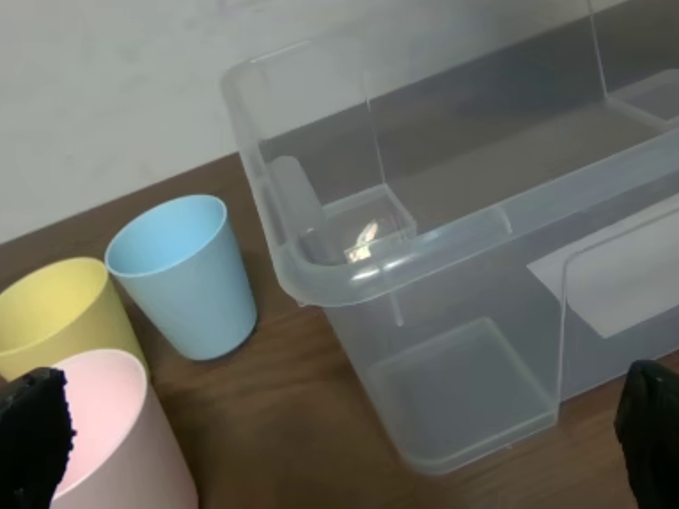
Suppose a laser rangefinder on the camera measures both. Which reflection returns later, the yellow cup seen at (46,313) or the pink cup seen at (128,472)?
the yellow cup
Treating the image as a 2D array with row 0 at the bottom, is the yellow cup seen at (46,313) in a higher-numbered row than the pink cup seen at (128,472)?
yes
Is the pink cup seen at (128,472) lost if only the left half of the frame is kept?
no
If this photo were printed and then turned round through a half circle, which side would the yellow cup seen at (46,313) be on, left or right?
right
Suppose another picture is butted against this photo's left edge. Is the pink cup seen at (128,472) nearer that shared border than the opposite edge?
yes
